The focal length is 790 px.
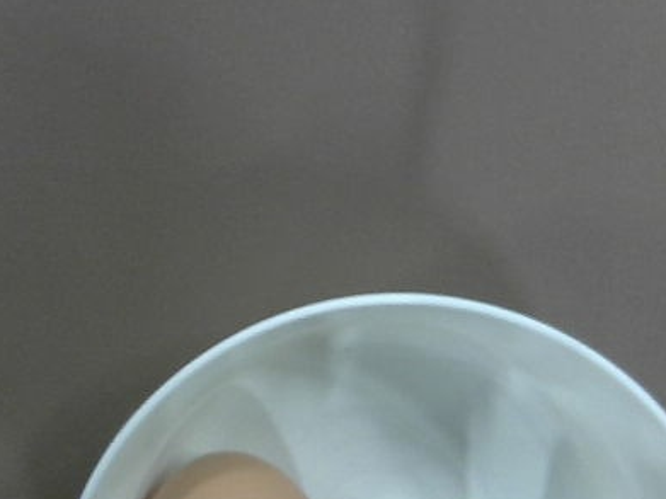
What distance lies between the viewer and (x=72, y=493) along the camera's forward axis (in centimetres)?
18.3

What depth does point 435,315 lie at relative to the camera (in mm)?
144

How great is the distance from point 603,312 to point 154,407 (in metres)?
0.106

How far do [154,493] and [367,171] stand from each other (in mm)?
83

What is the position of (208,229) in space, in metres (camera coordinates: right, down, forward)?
(-0.029, -0.005, 0.181)

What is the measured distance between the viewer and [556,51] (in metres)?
0.181

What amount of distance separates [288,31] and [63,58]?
0.171 feet

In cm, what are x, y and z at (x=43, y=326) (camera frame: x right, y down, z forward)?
(-6.7, 1.8, 18.1)

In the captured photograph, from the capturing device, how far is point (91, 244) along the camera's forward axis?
0.590 feet

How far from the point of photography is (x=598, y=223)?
18.4 cm

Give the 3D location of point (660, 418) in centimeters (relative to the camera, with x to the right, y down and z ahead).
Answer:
(5.4, 2.8, 13.7)

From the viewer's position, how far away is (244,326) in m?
0.182

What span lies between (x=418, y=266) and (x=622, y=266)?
4.6 cm

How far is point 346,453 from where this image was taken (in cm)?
18.3

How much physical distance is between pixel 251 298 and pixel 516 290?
0.061 m

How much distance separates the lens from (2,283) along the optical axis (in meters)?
0.180

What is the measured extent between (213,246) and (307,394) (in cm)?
4.0

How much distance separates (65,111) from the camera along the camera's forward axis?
17.8cm
